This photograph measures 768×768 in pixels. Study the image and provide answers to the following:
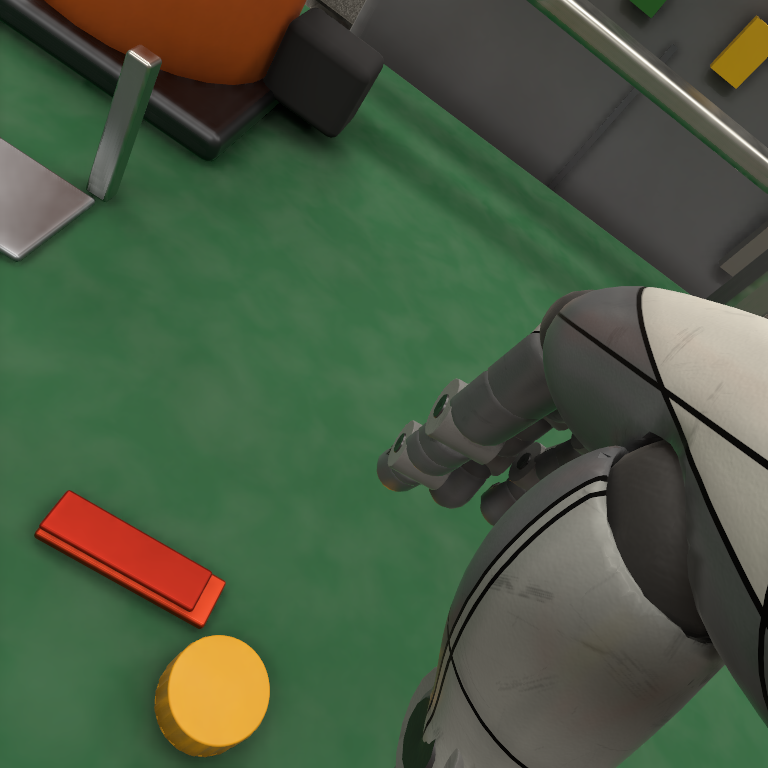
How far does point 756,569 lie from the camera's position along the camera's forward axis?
0.211 ft

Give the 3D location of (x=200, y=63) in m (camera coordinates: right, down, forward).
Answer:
(-0.162, -0.283, 0.615)

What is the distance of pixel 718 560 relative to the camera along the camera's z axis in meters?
0.07

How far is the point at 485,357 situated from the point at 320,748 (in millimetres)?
388

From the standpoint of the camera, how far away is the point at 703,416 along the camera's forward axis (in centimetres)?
7.9

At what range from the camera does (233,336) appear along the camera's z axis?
51.2 cm

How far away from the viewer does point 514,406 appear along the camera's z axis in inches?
6.14

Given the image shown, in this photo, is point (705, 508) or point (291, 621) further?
point (291, 621)

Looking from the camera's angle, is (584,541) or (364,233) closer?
(584,541)

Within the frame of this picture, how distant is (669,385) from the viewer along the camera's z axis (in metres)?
0.09

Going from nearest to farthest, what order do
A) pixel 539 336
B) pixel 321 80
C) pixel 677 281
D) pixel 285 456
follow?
pixel 539 336
pixel 285 456
pixel 321 80
pixel 677 281

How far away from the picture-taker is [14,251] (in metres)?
0.45

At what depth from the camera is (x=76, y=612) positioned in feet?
1.14

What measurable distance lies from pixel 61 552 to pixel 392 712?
0.675ft

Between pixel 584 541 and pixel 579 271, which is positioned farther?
pixel 579 271

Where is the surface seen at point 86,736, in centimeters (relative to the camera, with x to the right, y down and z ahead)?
(-13.7, 16.2, 32.0)

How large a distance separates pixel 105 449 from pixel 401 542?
0.20 meters

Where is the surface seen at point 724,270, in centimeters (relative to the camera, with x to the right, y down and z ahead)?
(59.6, -19.9, 121.9)

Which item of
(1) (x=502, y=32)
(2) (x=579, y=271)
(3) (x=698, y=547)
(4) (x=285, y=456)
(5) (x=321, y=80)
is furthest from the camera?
(1) (x=502, y=32)

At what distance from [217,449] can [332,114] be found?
0.39m

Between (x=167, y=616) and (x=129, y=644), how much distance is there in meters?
0.02

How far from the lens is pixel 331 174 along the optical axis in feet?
2.33

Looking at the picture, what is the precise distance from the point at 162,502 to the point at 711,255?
3.614 ft
